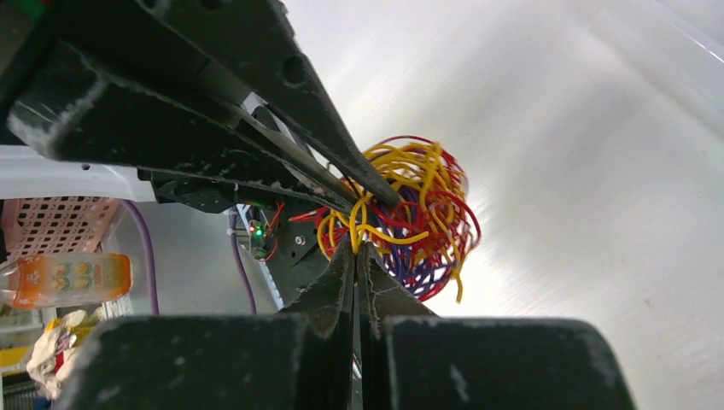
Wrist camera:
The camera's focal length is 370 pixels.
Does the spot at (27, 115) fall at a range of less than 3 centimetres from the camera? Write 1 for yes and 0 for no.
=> 0
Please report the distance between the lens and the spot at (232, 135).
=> around 10.4 centimetres
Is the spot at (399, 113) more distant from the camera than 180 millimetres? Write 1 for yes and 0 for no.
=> 1
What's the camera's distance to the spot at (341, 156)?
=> around 12.9 centimetres
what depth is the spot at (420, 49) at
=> around 32.9 centimetres
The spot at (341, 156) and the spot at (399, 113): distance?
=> around 22.3 centimetres
